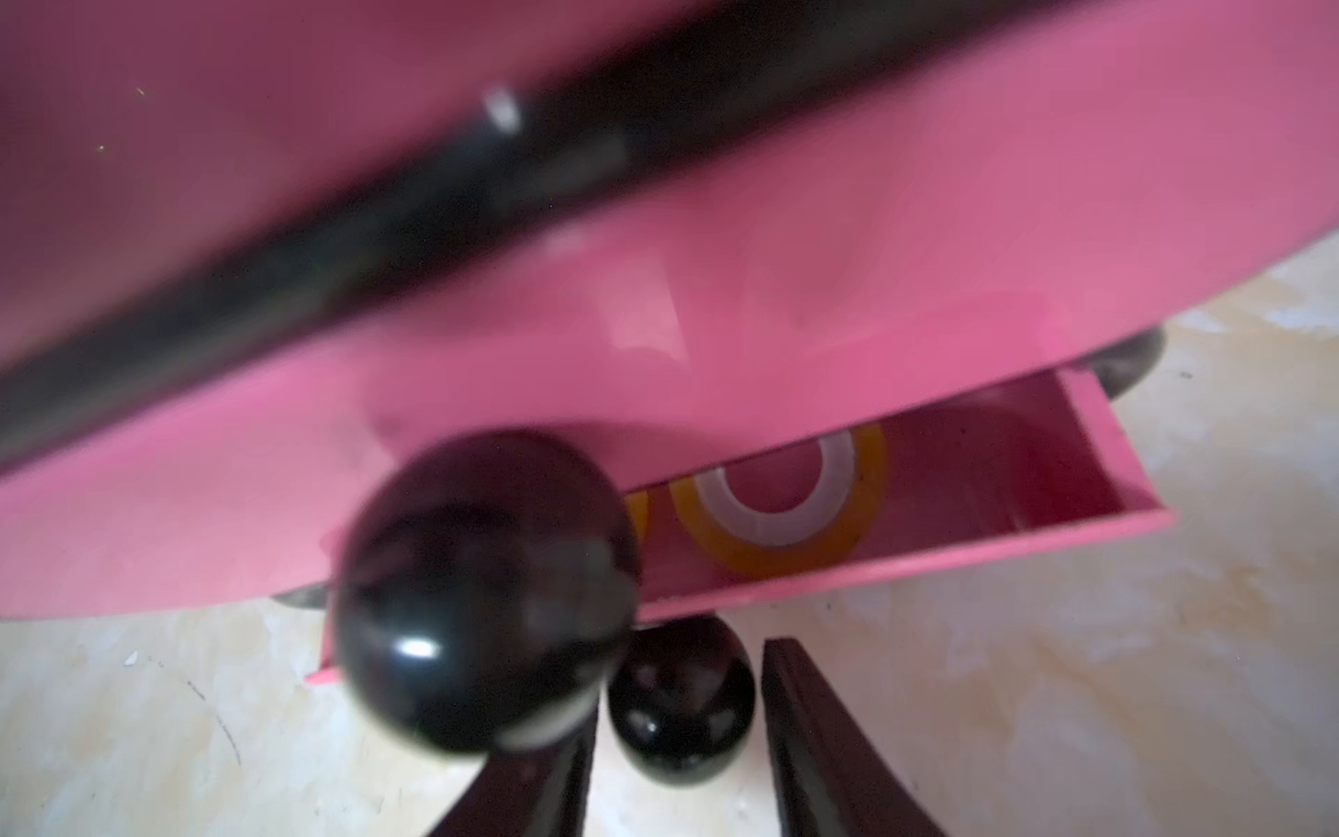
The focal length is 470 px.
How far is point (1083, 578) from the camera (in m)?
0.110
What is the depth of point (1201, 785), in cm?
9.4
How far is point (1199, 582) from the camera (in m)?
0.103
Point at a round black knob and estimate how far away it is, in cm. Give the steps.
Location: (681, 684)
Edge pixels: (611, 722), (754, 683)
Size in pixels = √((754 - 611)² + (722 - 683)²) = 148 px
Physical size ≈ 2.6 cm
Depth = focal length · physical size / size in pixels = 470 · 2.6 / 148 = 8.3 cm
